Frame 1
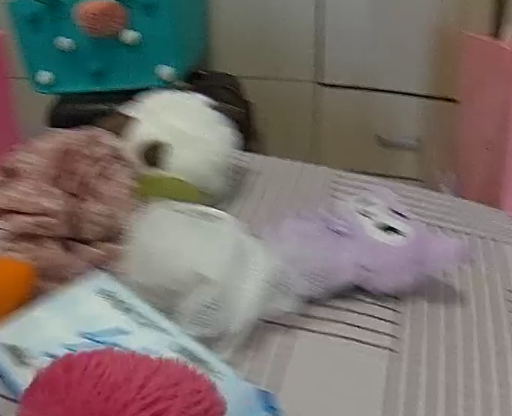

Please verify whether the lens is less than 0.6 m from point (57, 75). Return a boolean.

false

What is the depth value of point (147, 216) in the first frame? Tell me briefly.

The camera is 0.271 m from point (147, 216) in the first frame.

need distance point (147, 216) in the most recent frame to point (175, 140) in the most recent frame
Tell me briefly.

They're about 0.092 m apart.

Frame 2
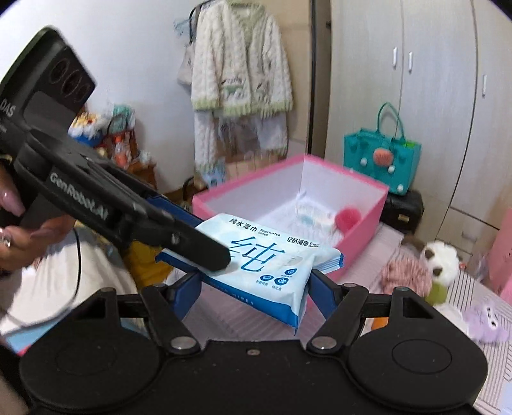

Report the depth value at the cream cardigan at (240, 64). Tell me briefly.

Estimated at 0.974 m.

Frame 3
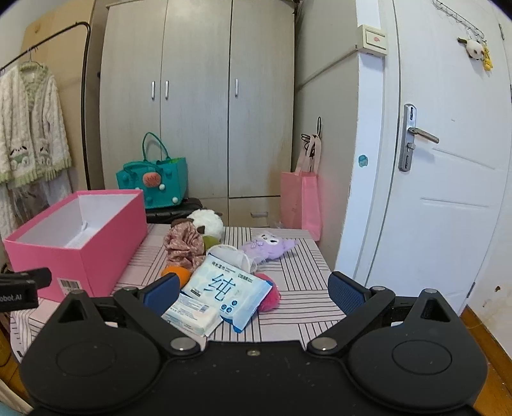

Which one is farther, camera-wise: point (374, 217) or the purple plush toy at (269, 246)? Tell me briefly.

I'd go with point (374, 217).

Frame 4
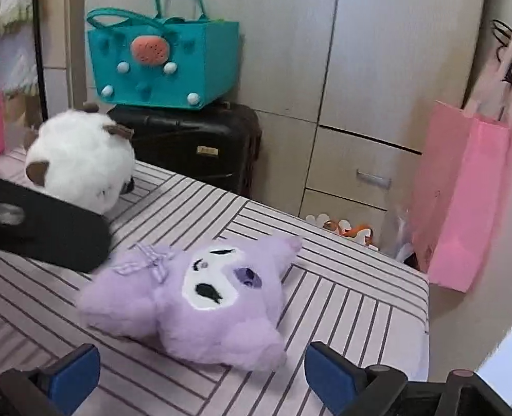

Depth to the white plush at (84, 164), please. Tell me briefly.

It's roughly 0.226 m from the lens.

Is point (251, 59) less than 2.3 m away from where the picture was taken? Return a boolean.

true

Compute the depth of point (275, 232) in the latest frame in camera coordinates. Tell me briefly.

It's about 0.280 m away.

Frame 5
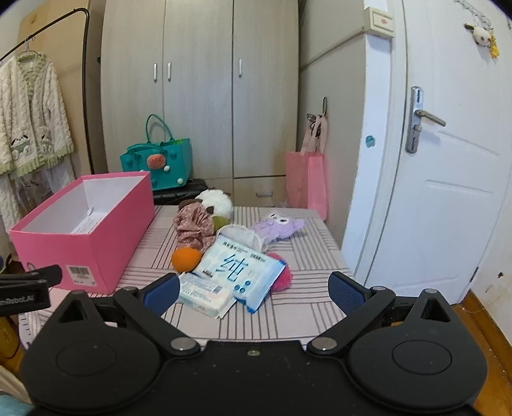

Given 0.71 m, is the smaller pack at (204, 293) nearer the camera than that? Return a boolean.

true

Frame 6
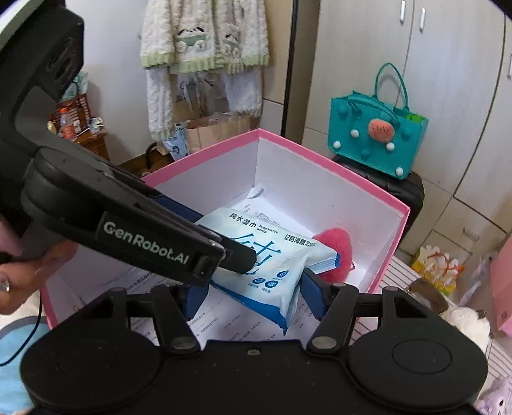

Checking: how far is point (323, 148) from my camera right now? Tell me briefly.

I'd estimate 0.976 m.

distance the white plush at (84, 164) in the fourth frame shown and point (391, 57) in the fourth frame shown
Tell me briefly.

I get 0.836 m.

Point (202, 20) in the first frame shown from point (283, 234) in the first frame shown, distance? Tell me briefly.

~0.830 m

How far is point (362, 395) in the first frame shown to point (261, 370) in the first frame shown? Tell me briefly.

Somewhere around 0.050 m.

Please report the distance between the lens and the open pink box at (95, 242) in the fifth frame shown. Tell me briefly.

Somewhere near 0.276 m.

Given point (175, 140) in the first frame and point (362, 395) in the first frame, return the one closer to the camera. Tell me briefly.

Point (362, 395) in the first frame is closest.

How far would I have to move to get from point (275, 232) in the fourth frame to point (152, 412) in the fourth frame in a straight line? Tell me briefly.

My estimate is 0.162 m.

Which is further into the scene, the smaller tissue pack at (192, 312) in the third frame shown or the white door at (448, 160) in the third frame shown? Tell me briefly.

The white door is the more distant one.

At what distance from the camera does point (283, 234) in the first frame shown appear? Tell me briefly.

Approximately 0.306 m.

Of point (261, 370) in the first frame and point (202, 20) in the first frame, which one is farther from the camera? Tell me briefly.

Point (202, 20) in the first frame lies farther out.

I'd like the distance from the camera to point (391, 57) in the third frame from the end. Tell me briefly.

It's about 0.847 m away.

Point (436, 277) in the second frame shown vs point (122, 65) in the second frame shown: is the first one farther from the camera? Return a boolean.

false

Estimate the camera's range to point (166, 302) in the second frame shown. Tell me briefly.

It's about 0.080 m away.

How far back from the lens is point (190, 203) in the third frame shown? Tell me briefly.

Its depth is about 1.145 m.

